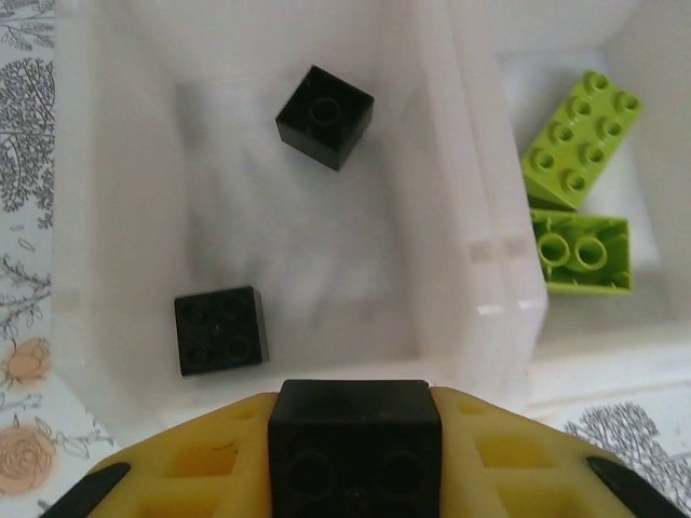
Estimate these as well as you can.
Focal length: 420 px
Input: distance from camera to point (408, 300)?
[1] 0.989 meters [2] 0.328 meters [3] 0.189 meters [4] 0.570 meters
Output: 3
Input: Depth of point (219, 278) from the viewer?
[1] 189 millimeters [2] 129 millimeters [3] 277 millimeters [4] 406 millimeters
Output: 1
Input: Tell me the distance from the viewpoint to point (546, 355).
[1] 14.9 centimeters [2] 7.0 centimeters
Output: 1
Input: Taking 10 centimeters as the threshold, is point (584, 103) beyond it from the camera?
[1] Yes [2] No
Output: 1
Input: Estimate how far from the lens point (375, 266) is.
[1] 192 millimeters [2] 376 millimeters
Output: 1
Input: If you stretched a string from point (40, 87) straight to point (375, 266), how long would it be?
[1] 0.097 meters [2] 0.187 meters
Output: 2
